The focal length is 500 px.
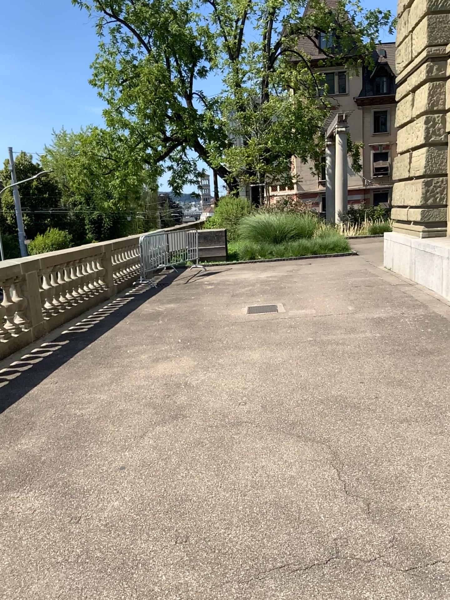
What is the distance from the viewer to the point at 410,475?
2711 mm

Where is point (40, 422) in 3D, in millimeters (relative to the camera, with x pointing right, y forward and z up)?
(-1442, 3920, -1006)

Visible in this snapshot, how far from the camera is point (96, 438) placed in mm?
3537

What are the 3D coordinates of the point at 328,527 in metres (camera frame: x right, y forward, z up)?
(0.49, 2.36, -1.10)

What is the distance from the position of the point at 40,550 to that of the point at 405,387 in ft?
9.18

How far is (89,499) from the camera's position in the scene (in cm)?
280

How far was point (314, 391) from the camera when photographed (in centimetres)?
402

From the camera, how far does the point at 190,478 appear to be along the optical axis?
2912 mm

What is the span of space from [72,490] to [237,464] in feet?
3.18

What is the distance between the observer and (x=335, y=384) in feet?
13.5

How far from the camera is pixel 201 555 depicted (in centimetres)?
224

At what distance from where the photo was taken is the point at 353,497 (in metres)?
2.58

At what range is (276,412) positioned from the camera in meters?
3.70

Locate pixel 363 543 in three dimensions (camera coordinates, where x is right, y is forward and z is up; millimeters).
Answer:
(620, 2230, -1115)

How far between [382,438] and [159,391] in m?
1.96

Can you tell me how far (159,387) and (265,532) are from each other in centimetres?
224
